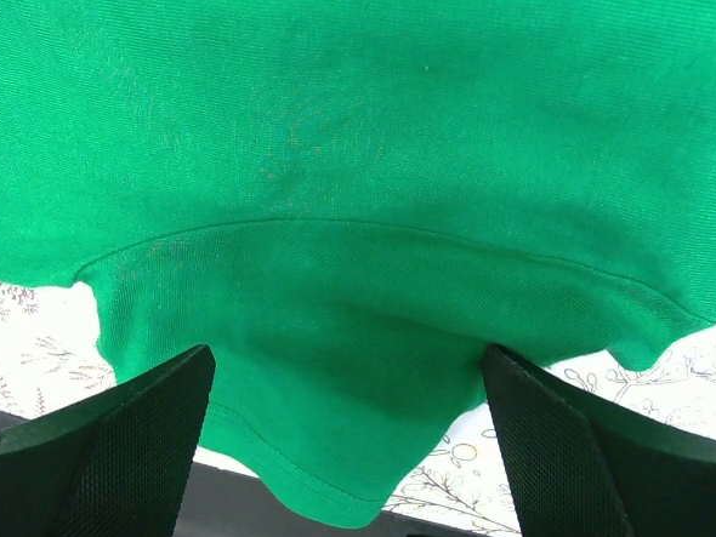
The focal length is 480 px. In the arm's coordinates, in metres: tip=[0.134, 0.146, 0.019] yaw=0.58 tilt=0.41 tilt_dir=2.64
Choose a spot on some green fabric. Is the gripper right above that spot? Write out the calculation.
Green fabric: pixel (344, 193)
Where the gripper would land: (349, 349)
Gap right in the picture: about -0.001 m
Gap up in the picture: about 0.051 m
Picture right, in the arm's axes = (cos(yaw), sin(yaw)) = (cos(0.58), sin(0.58)) = (0.836, 0.548)
Picture up, in the arm's axes = (-sin(yaw), cos(yaw)) = (-0.548, 0.836)
Move = gap right * picture right + gap up * picture up = -0.001 * (0.836, 0.548) + 0.051 * (-0.548, 0.836) = (-0.029, 0.042) m
New position = tip + move = (0.134, 0.146) + (-0.029, 0.042) = (0.105, 0.188) m
Length of the move = sqrt((-0.029)^2 + 0.042^2) = 0.051 m
Lined up (within 0.02 m)? 0.051 >= 0.02, so no
